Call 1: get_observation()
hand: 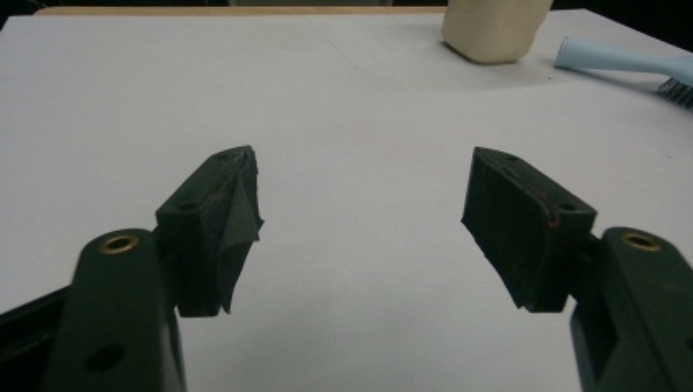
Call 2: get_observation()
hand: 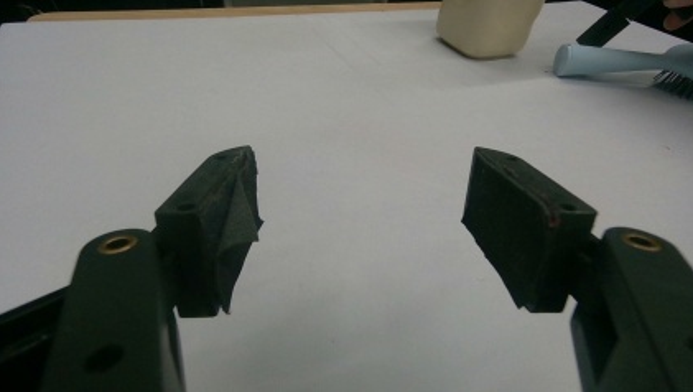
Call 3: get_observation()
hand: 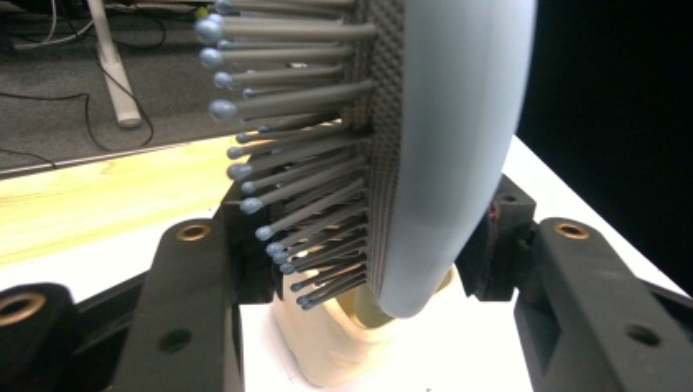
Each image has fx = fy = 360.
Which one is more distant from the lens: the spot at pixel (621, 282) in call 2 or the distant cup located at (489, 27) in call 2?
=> distant cup located at (489, 27) in call 2
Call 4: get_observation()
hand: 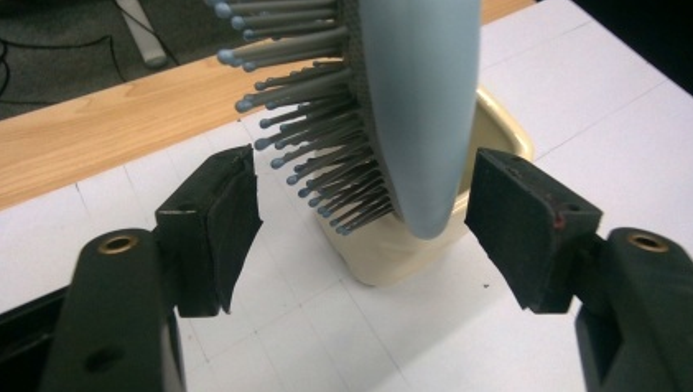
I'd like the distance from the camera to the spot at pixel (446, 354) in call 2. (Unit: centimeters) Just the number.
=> 14.3
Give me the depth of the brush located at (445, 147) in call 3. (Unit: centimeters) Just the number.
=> 5.3
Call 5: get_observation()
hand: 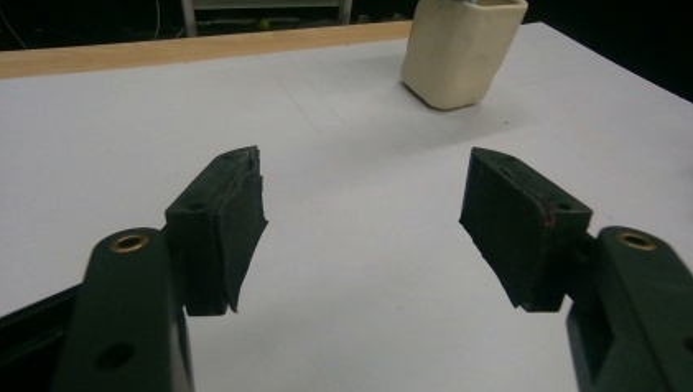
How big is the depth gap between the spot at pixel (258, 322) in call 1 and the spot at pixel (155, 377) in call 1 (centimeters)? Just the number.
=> 9.6
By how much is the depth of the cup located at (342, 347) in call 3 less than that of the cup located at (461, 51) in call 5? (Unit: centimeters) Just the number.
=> 15.9
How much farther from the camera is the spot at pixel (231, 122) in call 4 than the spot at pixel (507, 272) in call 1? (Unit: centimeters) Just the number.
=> 19.2
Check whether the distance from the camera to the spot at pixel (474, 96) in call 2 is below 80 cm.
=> yes
